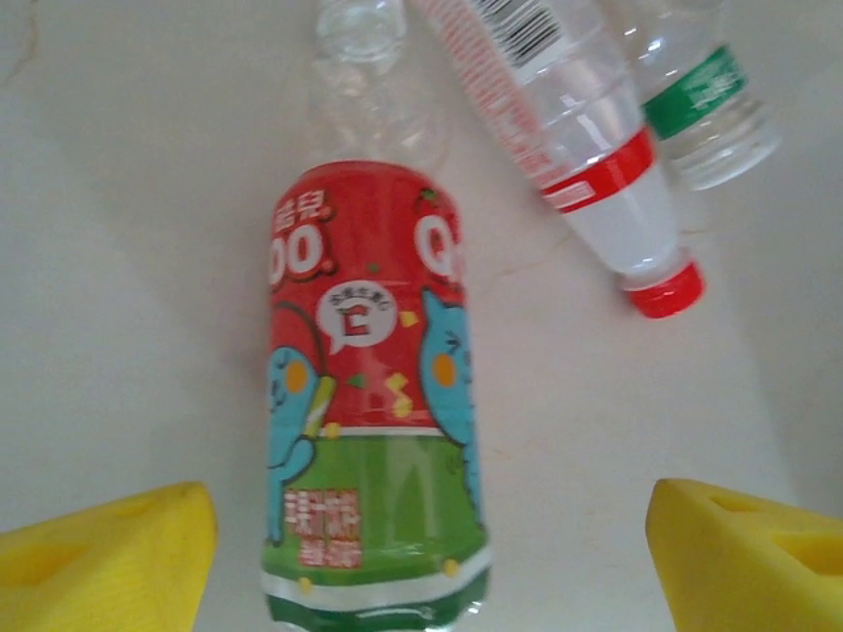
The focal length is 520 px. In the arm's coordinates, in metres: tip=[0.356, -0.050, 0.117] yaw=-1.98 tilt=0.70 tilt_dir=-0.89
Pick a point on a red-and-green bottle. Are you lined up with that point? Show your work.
Red-and-green bottle: pixel (370, 421)
Going straight down, the gripper lands at: (385, 483)
Gap right in the image ≈ -0.003 m
Gap up in the image ≈ 0.014 m
Image right, in the arm's axes = (cos(yaw), sin(yaw)) = (cos(-1.98), sin(-1.98)) = (-0.398, -0.917)
Image up, in the arm's axes = (-sin(yaw), cos(yaw)) = (0.917, -0.398)
Move = gap right × image right + gap up × image up = -0.003 × (-0.398, -0.917) + 0.014 × (0.917, -0.398) = (0.014, -0.003) m
Target = tip + move = (0.356, -0.050) + (0.014, -0.003) = (0.370, -0.053) m
Length of the move = √(0.014² + (-0.003)²) = 0.014 m
Lined up (within 0.02 m)? 0.014 < 0.02, so yes
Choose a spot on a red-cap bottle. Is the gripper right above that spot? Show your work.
Red-cap bottle: pixel (593, 173)
Going straight down, the gripper lands at: (385, 483)
Gap right in the image ≈ 0.087 m
Gap up in the image ≈ 0.100 m
Image right, in the arm's axes = (cos(yaw), sin(yaw)) = (cos(-1.98), sin(-1.98)) = (-0.398, -0.917)
Image up, in the arm's axes = (-sin(yaw), cos(yaw)) = (0.917, -0.398)
Move = gap right × image right + gap up × image up = 0.087 × (-0.398, -0.917) + 0.100 × (0.917, -0.398) = (0.057, -0.120) m
Target = tip + move = (0.356, -0.050) + (0.057, -0.120) = (0.413, -0.170) m
Length of the move = √(0.057² + (-0.120)²) = 0.133 m
Lined up (within 0.02 m)? 0.133 ≥ 0.02, so no
